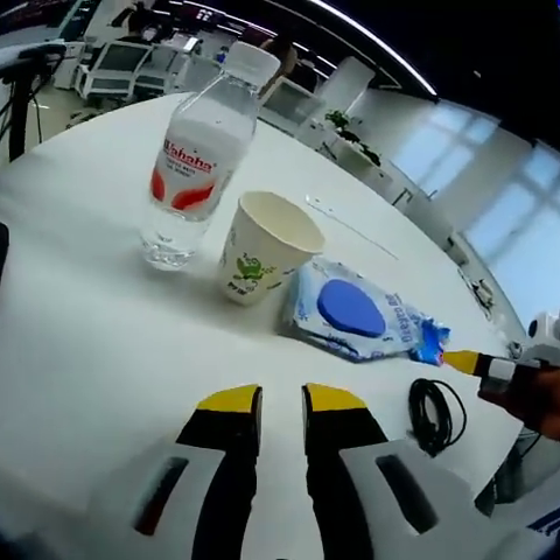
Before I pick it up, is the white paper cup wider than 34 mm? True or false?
True

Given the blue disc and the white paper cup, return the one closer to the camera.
The white paper cup

